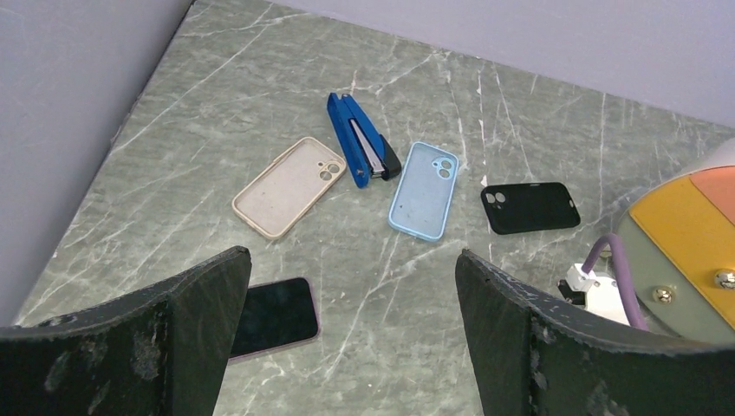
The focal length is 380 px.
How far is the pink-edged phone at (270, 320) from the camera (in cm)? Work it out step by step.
Actual span ≈ 7.0 cm
Opposite edges: (262, 284), (276, 347)
Span in the image = sqrt((276 - 262)^2 + (347 - 284)^2) = 65 px
Depth = focal length * actual span / span in the image = 380 * 7.0 / 65 = 40.9 cm
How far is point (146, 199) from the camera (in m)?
0.441
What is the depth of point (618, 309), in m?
0.319
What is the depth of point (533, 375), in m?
0.079
